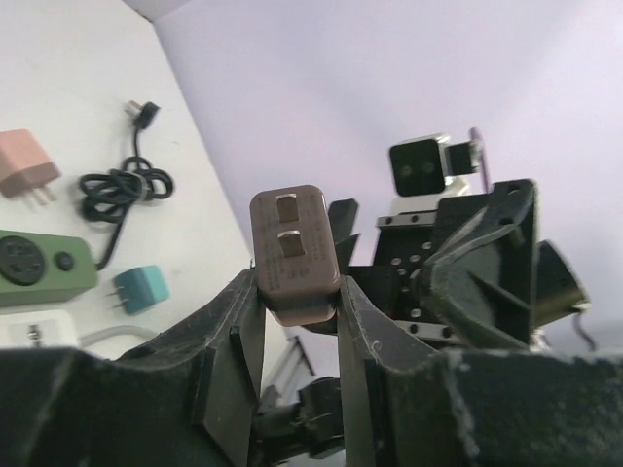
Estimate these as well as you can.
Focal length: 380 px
Input: camera to point x=149, y=135 distance pls
Output: Roughly 56.6 cm from the viewpoint.
Input: what is distance of point x=408, y=167 to the camera
Output: Maybe 28.6 cm.
Input: Is the camera more than 90 cm away from point x=224, y=266?
Output: No.
Input: Estimate how far point x=149, y=135 lies from point x=79, y=230 in the physical scene.
Output: Around 25.3 cm, point to point.
